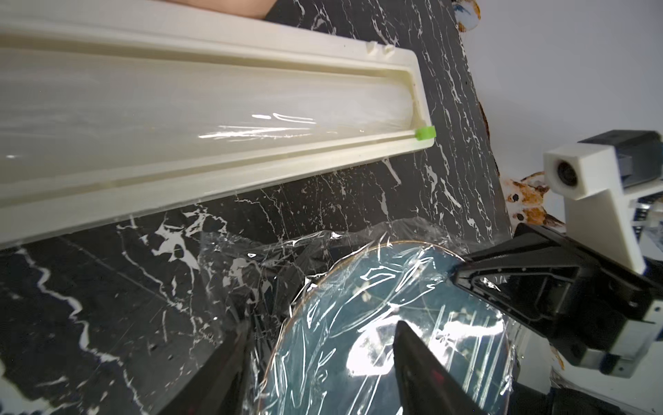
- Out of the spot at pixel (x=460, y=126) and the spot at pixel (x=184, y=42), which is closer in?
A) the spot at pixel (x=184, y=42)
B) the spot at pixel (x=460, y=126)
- A
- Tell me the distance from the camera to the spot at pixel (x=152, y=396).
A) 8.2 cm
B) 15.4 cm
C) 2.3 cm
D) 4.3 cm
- B
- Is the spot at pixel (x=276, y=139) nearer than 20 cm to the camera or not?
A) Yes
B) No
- A
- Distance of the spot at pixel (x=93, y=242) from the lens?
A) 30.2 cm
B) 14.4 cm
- B
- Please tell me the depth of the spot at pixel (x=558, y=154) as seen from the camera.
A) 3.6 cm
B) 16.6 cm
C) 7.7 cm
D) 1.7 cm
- B
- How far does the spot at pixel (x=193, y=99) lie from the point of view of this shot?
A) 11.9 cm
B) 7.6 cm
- A
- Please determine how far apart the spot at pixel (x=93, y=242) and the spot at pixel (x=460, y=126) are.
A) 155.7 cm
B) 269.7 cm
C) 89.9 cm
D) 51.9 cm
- D
